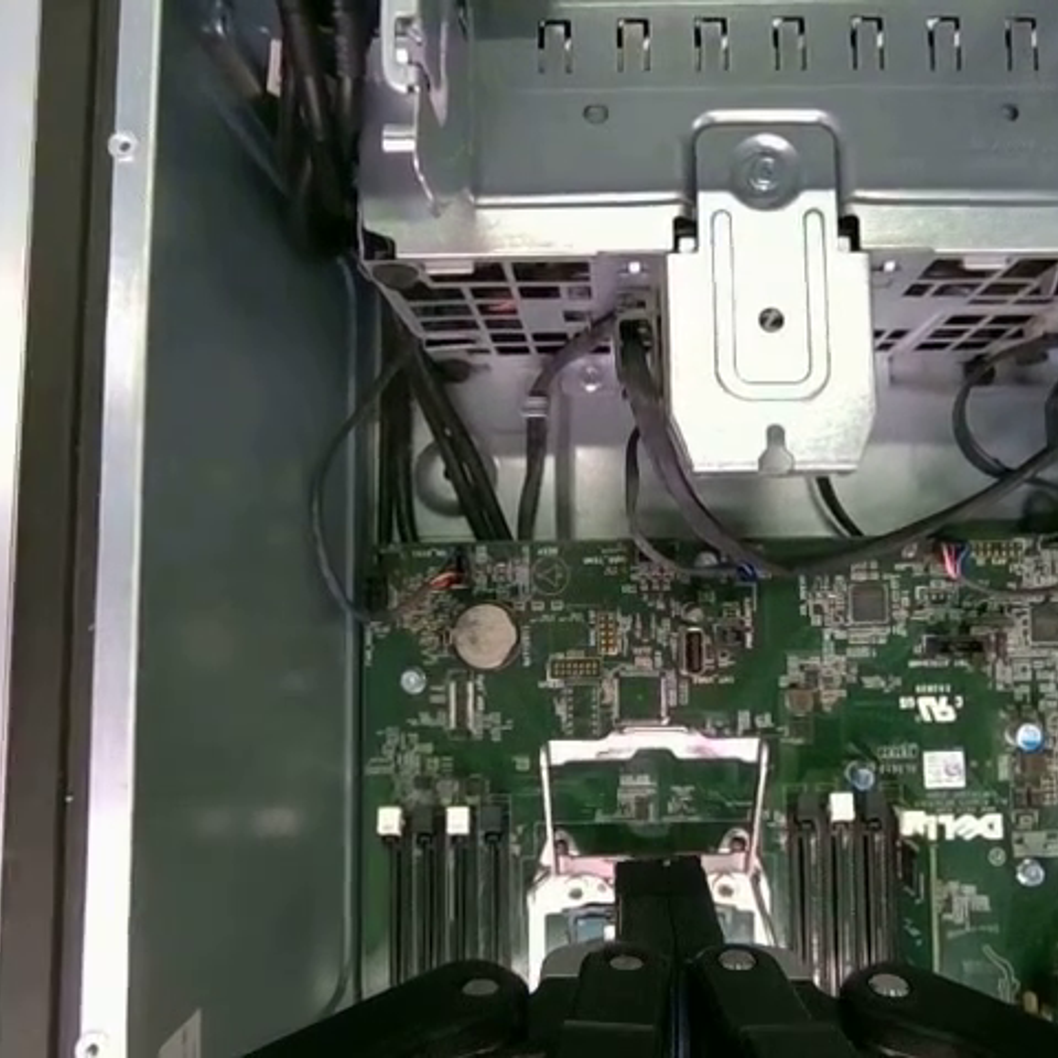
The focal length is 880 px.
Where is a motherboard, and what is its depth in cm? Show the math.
Location: (1001, 792)
Edge pixels: (838, 979), (851, 568)
Span in pixels = sqrt((851 - 838)^2 + (979 - 568)^2) = 411 px
Physical span: about 12.8 cm
Distance = focal length * physical span / span in pixels = 880 * 12.8 / 411 = 27.4 cm
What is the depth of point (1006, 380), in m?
0.303
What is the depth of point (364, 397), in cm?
26.5
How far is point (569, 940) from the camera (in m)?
0.269
